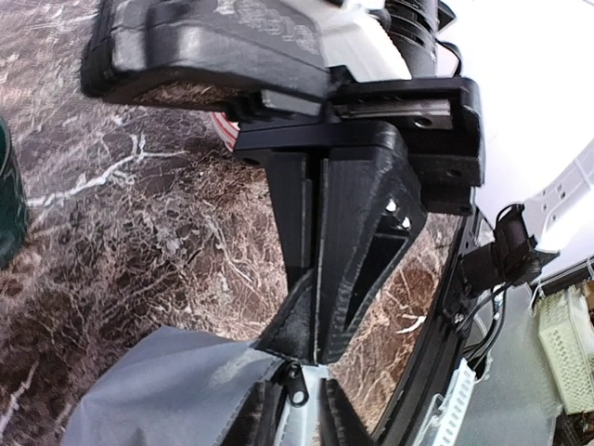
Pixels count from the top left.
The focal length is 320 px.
Q: lateral offset of the dark green cup from the end effector's fingertips.
Options: left: 171 millimeters | right: 171 millimeters
left: 171 millimeters
From the end effector's own viewpoint, up or down to point at the dark green cup?
Options: down | up
up
Given the gripper's current pointing direction, how far ahead of the fingertips is the dark green cup?
Options: 133 millimeters | 449 millimeters | 244 millimeters | 73 millimeters
73 millimeters
